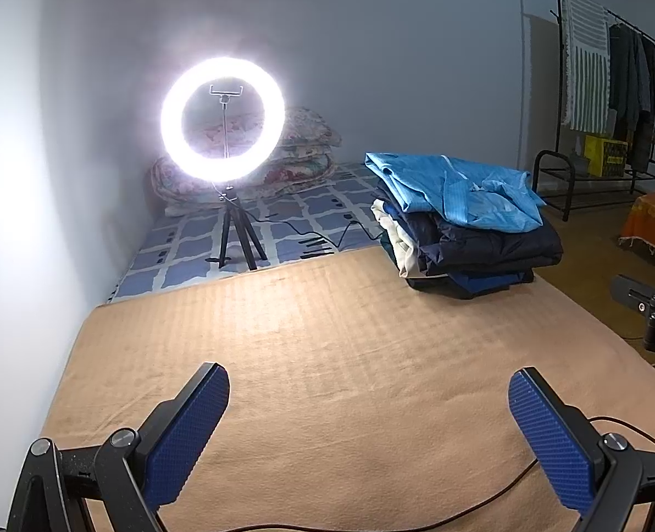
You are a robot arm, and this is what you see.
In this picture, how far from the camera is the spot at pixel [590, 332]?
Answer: ~0.45m
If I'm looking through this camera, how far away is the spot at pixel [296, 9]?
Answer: ~1.45m
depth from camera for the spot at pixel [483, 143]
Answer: ~2.10m
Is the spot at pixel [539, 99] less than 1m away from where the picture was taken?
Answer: no
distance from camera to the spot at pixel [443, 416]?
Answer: ~0.38m
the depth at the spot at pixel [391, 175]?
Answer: ~0.64m
